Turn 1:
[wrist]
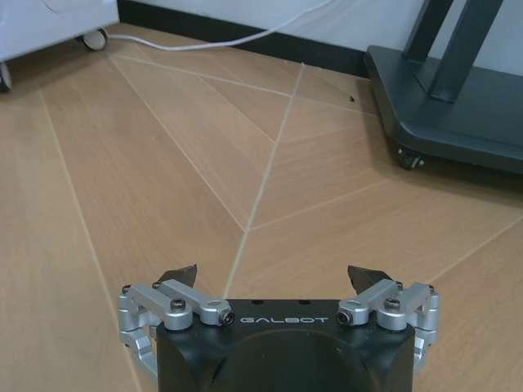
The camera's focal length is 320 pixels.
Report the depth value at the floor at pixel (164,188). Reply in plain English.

The estimated depth of the floor at pixel (164,188) from the camera is 36.8 cm.

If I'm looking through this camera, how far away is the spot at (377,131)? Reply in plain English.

From where the picture was taken, the spot at (377,131) is about 57.5 cm away.

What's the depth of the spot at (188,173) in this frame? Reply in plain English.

The camera sees the spot at (188,173) at a depth of 39.6 cm.

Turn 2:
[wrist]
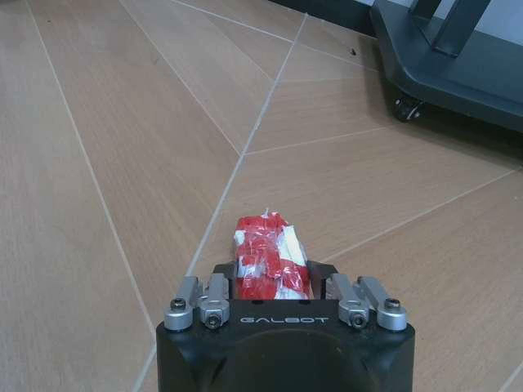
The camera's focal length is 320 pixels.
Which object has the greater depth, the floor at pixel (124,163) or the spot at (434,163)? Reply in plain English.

Looking at the floor at pixel (124,163) and the spot at (434,163), the one further back is the spot at (434,163).

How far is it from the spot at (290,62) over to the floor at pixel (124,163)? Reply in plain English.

The straight-line distance between the spot at (290,62) and the floor at pixel (124,163) is 37.1 cm.

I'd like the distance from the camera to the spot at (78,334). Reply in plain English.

The estimated depth of the spot at (78,334) from the camera is 18.4 cm.

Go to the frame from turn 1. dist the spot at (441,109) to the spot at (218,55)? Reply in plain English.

A straight line from the spot at (441,109) to the spot at (218,55) would be 51.8 cm long.

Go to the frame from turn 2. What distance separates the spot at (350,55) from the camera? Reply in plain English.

Measured from the camera, the spot at (350,55) is 64.4 cm away.

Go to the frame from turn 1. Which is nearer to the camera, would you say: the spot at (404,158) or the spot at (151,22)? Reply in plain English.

Of the two, the spot at (404,158) and the spot at (151,22), the one nearest the camera is the spot at (404,158).

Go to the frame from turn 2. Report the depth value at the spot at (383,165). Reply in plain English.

The spot at (383,165) has a depth from the camera of 38.6 cm.

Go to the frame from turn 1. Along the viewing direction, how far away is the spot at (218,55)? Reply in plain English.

The distance from the camera to the spot at (218,55) is 76.2 cm.

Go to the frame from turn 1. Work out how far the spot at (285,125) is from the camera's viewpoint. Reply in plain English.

The estimated depth of the spot at (285,125) from the camera is 53.7 cm.

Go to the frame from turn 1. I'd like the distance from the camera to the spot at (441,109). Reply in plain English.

Measured from the camera, the spot at (441,109) is 46.0 cm away.

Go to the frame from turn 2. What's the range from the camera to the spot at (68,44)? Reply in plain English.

The spot at (68,44) sits 40.8 cm from the camera.

